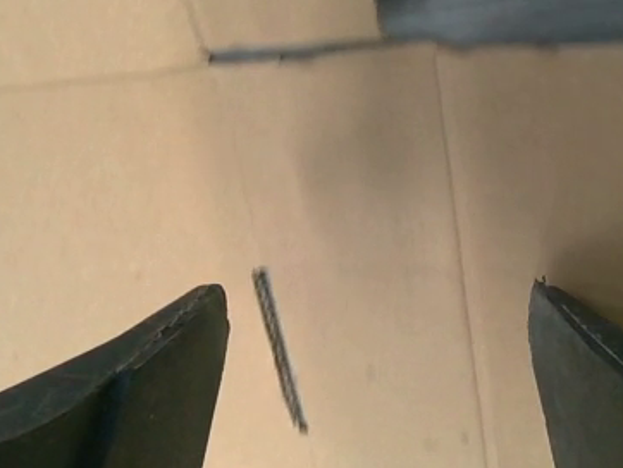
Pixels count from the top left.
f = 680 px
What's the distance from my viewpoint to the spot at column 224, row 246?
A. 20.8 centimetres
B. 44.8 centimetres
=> A.
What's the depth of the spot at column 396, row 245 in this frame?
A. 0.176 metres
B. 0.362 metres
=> A.
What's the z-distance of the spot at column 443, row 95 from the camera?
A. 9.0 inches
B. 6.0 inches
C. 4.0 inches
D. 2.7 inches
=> B.
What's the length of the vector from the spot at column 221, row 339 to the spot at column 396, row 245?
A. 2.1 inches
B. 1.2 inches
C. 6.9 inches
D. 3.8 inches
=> A.
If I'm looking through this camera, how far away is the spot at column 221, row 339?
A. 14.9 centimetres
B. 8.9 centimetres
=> A.
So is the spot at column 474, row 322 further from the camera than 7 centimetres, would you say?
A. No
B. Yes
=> B.
